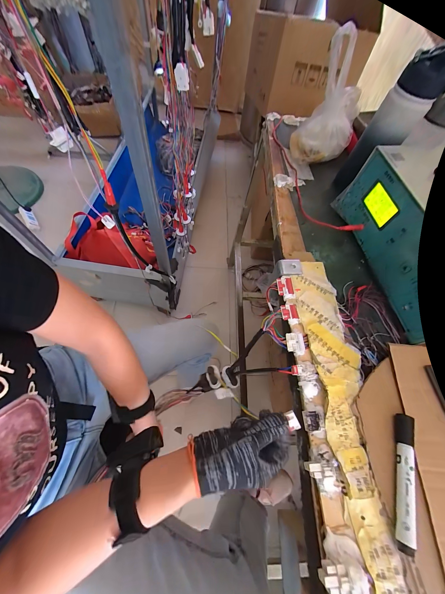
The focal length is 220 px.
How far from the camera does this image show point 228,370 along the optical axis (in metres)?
0.440

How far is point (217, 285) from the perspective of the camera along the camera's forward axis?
124.9 centimetres

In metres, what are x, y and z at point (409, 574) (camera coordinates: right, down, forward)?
(0.189, 0.281, 0.219)

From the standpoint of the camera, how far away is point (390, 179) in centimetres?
35.9

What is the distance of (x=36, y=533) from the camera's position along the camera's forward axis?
0.231 metres

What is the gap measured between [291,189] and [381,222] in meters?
0.210

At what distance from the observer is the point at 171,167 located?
1397 millimetres

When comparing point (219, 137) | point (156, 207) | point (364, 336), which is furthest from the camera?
point (219, 137)

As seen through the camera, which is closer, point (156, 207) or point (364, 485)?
point (364, 485)

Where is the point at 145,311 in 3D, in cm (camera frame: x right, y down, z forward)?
(-39.1, 7.3, 109.6)

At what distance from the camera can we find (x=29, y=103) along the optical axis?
124.4cm

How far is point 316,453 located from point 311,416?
40mm

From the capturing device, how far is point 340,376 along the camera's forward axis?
0.306 m

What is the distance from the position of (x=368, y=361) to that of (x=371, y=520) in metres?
0.181

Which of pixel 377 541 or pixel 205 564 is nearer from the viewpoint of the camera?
pixel 377 541

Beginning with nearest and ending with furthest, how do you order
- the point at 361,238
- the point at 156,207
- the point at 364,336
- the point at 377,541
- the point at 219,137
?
the point at 377,541
the point at 364,336
the point at 361,238
the point at 156,207
the point at 219,137

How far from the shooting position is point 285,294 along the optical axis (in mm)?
357

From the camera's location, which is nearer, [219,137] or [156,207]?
[156,207]

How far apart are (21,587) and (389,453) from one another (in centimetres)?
40.5

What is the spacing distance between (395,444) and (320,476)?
0.364 ft

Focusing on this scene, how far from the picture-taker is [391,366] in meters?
0.322

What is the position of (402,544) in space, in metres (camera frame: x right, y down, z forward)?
(0.184, 0.253, 0.221)

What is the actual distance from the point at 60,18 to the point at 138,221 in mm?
1074
